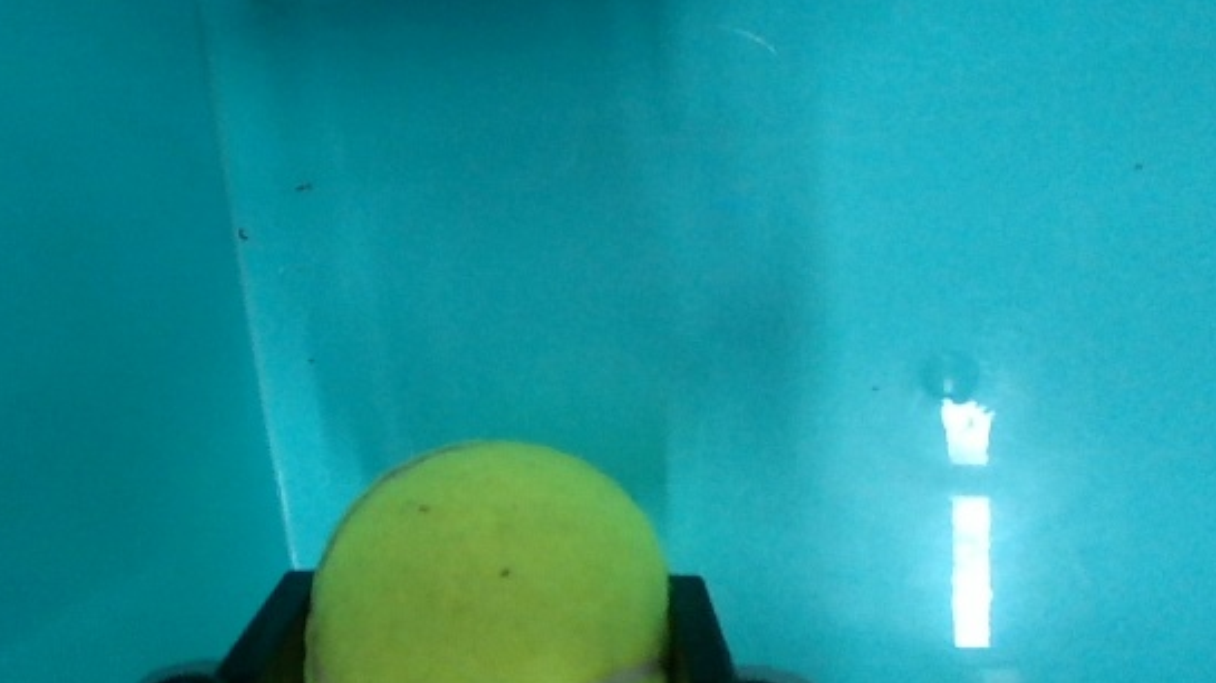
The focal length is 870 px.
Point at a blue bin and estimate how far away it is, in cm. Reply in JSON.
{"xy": [770, 143], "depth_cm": 16.8}
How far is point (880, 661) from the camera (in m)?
0.181
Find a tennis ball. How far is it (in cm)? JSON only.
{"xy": [489, 617], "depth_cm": 12.4}
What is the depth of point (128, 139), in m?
0.167
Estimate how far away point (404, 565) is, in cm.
12.8
